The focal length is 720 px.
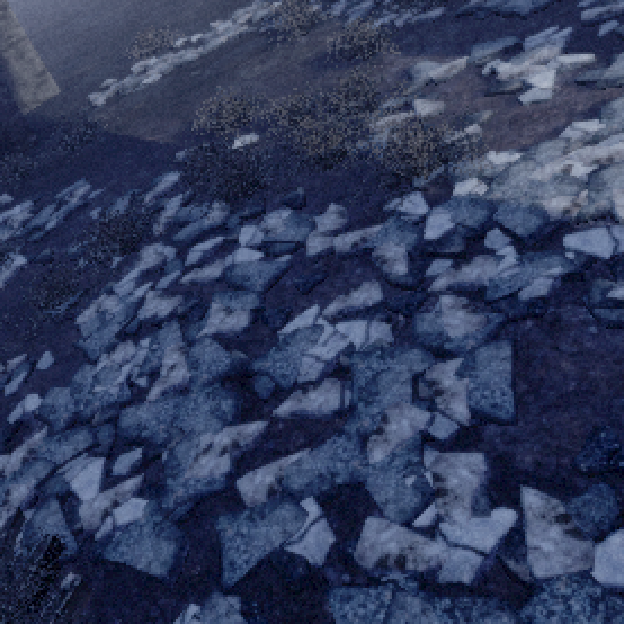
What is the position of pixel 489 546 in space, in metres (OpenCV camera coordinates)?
(0.81, 1.07, 3.99)

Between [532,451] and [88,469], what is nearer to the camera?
[532,451]

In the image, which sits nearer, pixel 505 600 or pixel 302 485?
pixel 505 600

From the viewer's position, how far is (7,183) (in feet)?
41.0

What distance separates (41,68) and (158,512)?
590 inches

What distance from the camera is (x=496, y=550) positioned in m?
3.99

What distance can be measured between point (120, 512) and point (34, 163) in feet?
29.8

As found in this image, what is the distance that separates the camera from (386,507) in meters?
4.36

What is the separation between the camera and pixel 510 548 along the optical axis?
398 cm

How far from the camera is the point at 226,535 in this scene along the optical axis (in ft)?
15.2

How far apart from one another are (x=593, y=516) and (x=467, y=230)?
258cm

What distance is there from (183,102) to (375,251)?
710cm

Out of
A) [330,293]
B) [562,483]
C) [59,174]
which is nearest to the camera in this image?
[562,483]

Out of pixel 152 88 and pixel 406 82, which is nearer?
pixel 406 82

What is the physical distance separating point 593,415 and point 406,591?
4.65ft

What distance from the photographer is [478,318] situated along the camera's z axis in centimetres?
520

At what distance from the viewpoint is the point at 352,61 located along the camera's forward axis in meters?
10.1

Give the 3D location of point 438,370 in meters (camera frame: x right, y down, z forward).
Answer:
(0.75, 0.31, 4.97)

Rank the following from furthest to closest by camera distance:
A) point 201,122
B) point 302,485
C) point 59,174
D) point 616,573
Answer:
1. point 59,174
2. point 201,122
3. point 302,485
4. point 616,573

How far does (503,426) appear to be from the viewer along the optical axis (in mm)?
4598

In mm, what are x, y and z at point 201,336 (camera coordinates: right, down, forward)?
(-978, 168, 6239)

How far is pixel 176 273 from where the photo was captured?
732cm

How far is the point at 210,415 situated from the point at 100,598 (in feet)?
4.50
